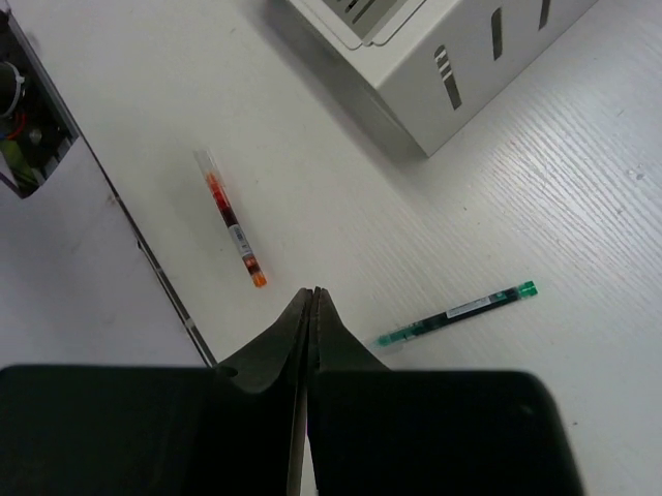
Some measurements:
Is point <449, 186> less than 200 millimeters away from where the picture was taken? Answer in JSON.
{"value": false}
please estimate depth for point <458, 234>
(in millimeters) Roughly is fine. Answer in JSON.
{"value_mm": 281}
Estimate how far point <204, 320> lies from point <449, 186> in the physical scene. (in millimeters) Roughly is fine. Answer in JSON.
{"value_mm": 242}
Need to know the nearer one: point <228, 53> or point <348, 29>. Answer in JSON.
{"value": "point <348, 29>"}
